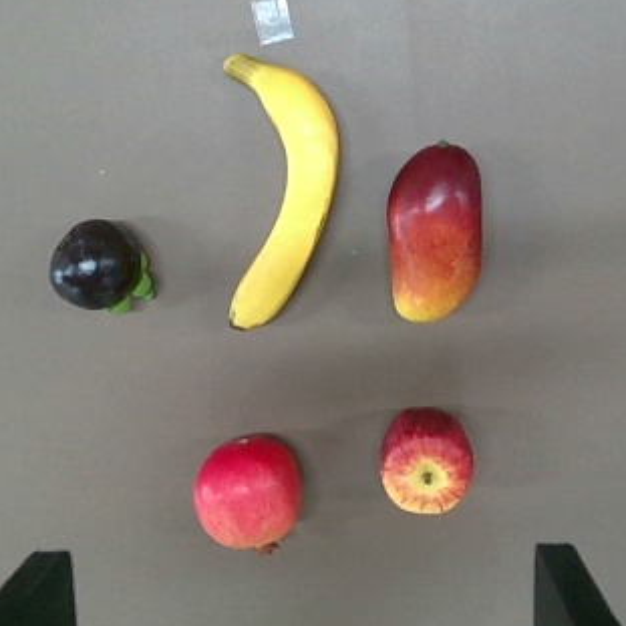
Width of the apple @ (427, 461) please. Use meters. The apple @ (427, 461): about 0.065 meters.
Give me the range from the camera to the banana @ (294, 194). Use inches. The camera is 20.6 inches from the banana @ (294, 194).
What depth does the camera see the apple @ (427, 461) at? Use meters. Estimated at 0.542 meters.
